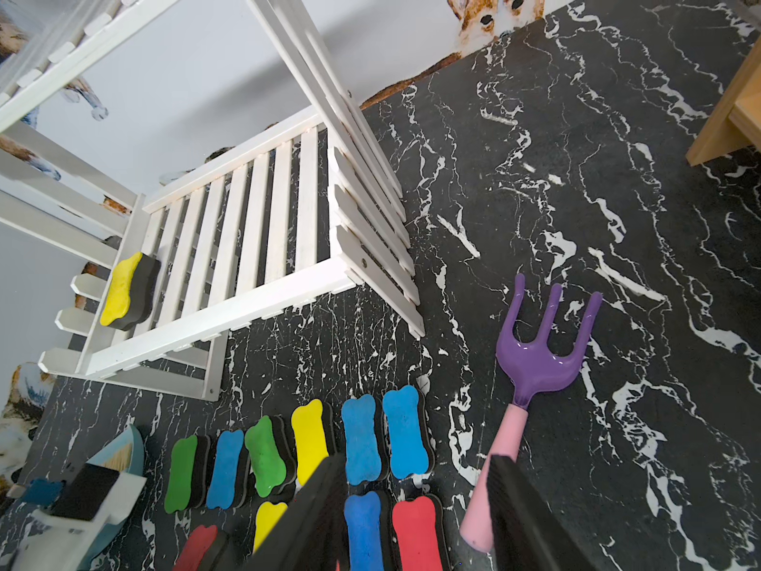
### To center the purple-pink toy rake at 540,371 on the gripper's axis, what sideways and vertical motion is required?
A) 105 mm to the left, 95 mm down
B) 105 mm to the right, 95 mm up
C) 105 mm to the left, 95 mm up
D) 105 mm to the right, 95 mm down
D)

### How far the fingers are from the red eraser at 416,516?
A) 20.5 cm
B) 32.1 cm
A)

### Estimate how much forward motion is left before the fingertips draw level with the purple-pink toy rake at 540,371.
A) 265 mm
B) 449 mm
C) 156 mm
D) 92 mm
C)

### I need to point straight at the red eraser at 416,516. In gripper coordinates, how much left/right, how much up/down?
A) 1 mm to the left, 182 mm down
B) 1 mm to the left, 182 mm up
A)

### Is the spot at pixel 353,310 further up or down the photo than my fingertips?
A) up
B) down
A)

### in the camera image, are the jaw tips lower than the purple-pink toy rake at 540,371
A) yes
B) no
A)

